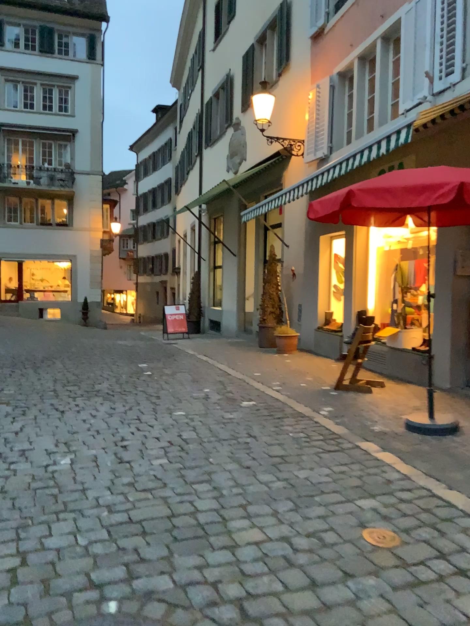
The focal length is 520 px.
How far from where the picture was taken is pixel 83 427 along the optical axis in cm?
433

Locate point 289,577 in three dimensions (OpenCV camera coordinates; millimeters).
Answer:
(234, 1158, 2215)

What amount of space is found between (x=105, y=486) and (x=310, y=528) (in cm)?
124

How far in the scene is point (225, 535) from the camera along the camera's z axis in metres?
2.53

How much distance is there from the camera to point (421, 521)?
2787mm

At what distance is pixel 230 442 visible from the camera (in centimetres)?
406

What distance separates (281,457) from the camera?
12.3 ft

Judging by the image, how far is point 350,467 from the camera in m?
3.56

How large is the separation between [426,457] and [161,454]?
1900 millimetres

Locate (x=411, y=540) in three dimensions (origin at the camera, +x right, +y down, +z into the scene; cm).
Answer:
(88, 116, 258)

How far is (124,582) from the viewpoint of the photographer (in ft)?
6.93

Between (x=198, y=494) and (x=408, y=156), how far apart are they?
3.10m

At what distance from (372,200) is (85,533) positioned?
2.84 metres

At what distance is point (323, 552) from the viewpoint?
242cm

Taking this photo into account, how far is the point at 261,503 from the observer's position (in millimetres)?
2922

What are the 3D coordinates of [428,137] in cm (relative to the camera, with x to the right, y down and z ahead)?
(152, -133, 406)
